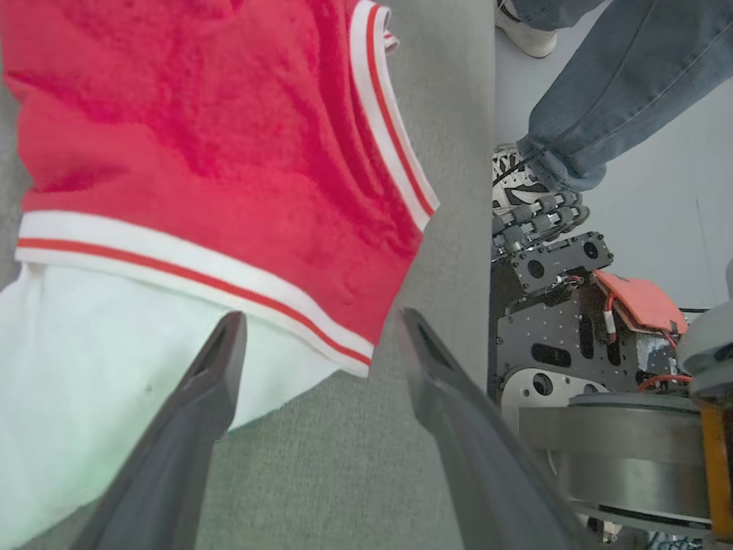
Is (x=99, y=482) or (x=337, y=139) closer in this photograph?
(x=99, y=482)

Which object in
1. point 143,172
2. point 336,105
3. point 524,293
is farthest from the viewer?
point 524,293

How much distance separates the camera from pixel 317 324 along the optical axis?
15.8 cm

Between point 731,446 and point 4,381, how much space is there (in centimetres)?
37.5

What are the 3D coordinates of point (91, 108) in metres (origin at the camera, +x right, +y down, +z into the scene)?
(-0.109, -0.066, 0.135)

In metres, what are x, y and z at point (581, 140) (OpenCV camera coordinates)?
(0.313, -0.198, 0.576)

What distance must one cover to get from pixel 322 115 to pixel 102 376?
142mm

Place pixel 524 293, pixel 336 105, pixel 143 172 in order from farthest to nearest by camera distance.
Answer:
pixel 524 293 → pixel 336 105 → pixel 143 172

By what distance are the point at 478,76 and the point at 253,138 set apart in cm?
16.8

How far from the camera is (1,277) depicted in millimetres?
117

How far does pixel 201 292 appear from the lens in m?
0.138

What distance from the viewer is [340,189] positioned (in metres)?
0.176

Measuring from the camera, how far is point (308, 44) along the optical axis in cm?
17.9

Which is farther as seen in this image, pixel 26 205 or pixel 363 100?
pixel 363 100

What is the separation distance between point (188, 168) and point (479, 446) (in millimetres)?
144

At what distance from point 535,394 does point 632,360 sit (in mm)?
160

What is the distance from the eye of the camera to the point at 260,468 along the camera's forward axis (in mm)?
137

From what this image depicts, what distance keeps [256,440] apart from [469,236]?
14.8 centimetres

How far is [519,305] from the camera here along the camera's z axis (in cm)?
46.9

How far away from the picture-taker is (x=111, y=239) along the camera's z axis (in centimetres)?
12.9

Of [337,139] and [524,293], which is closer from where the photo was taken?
[337,139]

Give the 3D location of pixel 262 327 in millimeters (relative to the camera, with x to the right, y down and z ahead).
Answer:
(-42, 21, 147)

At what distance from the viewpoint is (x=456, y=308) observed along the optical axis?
19.7 centimetres
